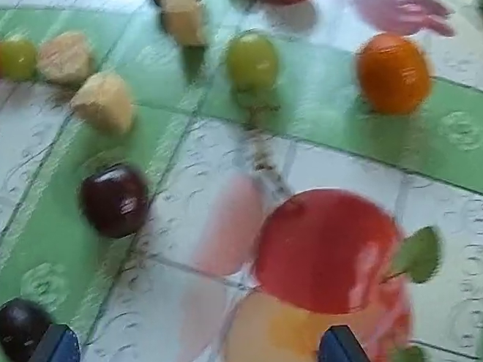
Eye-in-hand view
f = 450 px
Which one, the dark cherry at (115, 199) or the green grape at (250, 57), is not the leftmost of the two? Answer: the green grape
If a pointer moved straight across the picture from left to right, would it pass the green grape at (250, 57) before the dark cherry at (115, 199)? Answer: no
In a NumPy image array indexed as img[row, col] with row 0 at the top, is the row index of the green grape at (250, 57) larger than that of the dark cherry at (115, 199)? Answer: no
